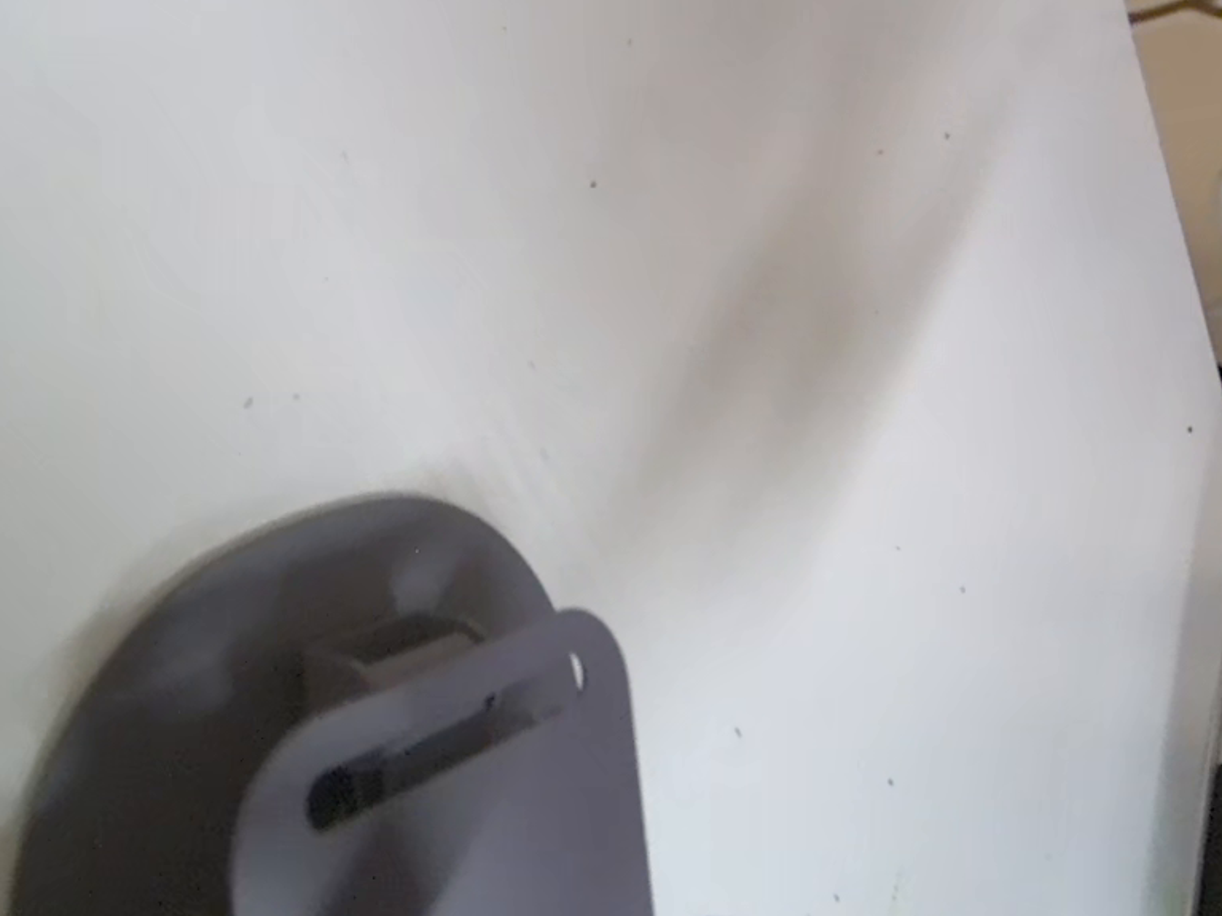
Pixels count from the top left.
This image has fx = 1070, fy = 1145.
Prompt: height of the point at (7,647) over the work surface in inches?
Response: Its height is 0.0 inches.

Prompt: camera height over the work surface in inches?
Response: It's 3.9 inches up.

